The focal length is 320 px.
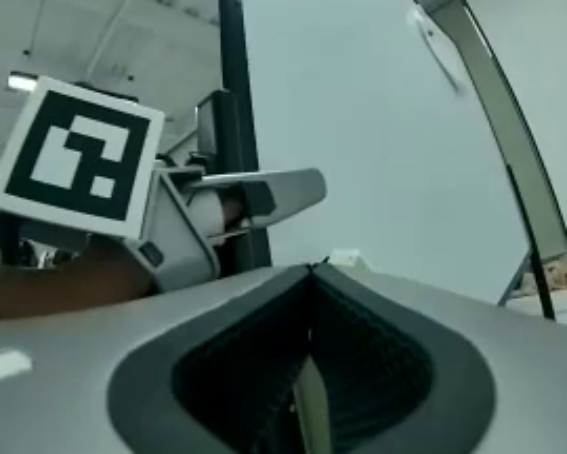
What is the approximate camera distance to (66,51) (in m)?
2.083

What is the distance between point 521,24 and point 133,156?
204.8 cm

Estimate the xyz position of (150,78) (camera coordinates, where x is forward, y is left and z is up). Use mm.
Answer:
(2714, 1320, 1329)

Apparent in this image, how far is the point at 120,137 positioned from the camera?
0.121 m

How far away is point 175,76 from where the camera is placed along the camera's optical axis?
2747mm

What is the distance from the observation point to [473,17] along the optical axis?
1.443 metres

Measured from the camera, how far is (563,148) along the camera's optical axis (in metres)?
1.231

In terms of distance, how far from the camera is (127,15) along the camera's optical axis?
5.427ft

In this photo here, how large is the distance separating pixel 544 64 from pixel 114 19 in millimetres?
2596

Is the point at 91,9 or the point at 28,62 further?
the point at 28,62

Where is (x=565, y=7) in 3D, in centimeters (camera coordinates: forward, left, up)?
(101.4, -152.1, 103.6)

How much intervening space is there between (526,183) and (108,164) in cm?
195.3

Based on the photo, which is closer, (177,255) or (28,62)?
(177,255)

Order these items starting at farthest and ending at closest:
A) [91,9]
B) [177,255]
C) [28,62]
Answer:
1. [28,62]
2. [91,9]
3. [177,255]

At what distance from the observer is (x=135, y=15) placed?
1684mm

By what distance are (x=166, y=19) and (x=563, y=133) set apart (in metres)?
2.565

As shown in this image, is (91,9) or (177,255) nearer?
(177,255)

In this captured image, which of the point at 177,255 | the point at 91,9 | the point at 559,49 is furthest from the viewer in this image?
the point at 91,9

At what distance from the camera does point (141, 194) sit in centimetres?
12.5

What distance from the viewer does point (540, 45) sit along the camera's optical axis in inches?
46.41

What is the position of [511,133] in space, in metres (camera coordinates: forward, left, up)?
(1.483, -1.292, 0.448)

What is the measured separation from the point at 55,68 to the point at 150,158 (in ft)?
10.439

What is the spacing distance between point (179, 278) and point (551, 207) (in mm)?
1905
